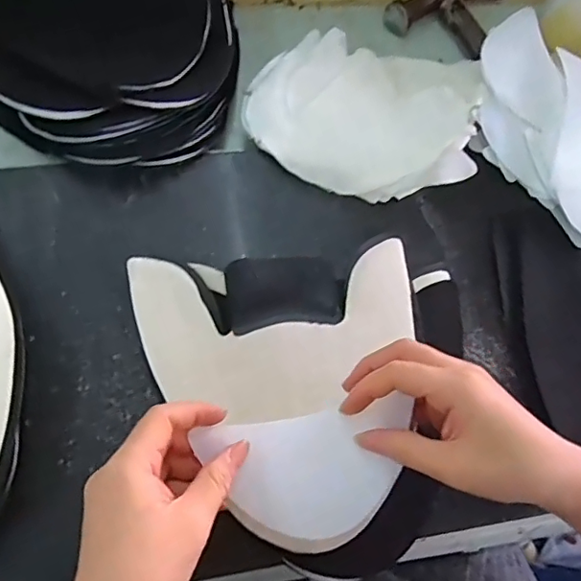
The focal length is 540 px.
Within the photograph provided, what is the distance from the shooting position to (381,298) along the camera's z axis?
0.391 metres

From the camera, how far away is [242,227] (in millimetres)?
408

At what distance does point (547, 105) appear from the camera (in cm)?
45.4

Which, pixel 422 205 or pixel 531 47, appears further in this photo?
pixel 531 47

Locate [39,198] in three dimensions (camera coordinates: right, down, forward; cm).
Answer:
(-18.5, -6.7, 39.9)

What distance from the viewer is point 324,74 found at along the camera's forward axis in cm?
47.5

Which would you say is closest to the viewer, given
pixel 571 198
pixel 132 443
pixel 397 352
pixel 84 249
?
pixel 132 443

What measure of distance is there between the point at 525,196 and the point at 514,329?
117 mm

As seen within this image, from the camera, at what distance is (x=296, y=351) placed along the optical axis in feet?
1.202

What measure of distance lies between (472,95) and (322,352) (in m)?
0.266

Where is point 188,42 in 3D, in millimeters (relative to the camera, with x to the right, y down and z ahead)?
(-84, -204, 444)

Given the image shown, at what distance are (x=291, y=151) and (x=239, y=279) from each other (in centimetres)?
11.8

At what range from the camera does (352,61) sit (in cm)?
48.5

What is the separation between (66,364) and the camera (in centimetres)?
35.7

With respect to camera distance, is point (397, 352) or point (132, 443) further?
point (397, 352)

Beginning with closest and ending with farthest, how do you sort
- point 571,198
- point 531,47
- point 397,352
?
point 397,352 < point 571,198 < point 531,47

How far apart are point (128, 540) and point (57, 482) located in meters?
0.101

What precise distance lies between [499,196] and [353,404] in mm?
225

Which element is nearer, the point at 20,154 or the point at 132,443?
the point at 132,443

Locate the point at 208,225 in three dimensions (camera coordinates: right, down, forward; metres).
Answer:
(-0.062, -0.049, 0.407)

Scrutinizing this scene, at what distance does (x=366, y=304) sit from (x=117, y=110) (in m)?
0.237

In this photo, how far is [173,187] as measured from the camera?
1.362ft

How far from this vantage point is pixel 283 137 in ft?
1.429
